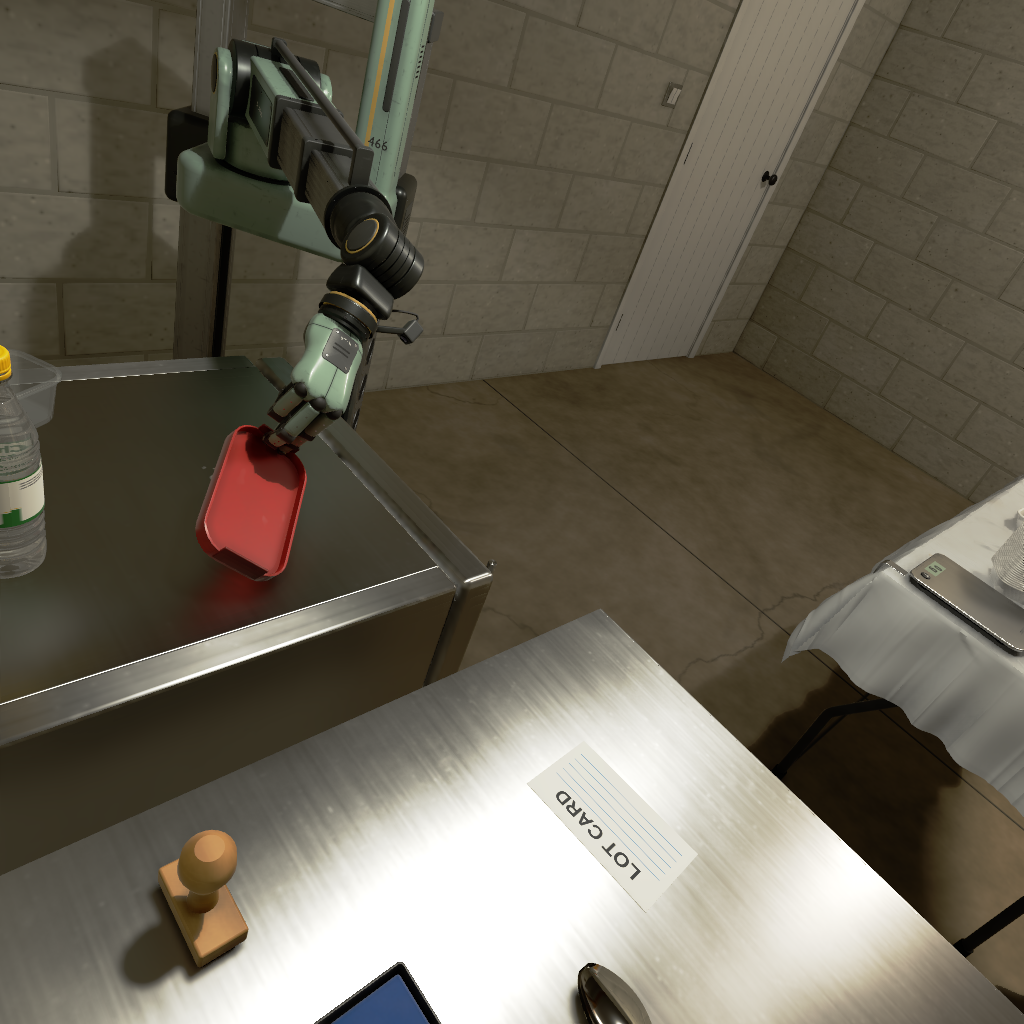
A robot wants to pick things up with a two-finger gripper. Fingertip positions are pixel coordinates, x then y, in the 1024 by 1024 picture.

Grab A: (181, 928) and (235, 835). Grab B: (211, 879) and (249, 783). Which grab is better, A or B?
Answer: A

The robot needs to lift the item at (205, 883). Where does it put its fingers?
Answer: [[156, 879], [253, 877]]

